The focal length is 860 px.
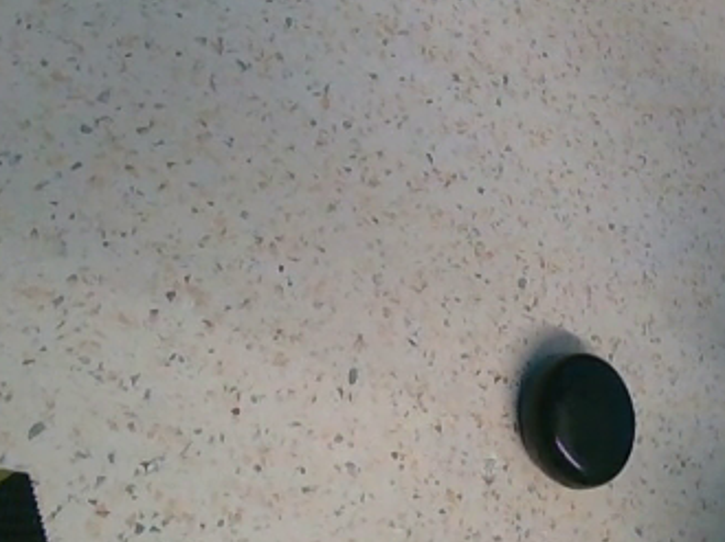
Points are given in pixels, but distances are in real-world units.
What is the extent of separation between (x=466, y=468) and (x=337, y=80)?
142 millimetres

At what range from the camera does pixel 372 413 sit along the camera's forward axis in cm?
28.0

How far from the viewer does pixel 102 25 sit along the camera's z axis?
25.3 centimetres

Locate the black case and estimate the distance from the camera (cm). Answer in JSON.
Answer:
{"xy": [574, 418], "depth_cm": 30.5}

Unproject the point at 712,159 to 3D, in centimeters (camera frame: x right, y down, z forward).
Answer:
(17.8, -5.7, 41.7)

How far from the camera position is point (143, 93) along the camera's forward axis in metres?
0.26

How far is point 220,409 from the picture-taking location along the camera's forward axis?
0.830 feet

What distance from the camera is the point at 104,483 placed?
233mm

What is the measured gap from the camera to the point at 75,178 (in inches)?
9.51

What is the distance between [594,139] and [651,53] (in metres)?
0.07

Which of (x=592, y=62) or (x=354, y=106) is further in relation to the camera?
(x=592, y=62)

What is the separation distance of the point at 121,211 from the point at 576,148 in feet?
0.65

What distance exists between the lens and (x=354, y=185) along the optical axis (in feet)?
0.96

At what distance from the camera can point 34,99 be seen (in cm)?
23.9

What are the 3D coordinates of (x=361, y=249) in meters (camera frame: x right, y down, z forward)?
(0.000, -0.008, 0.289)

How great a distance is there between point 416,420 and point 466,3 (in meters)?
0.17

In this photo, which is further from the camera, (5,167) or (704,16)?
(704,16)

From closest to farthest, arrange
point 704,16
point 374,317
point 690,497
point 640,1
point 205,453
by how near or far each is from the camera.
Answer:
point 205,453, point 374,317, point 690,497, point 640,1, point 704,16
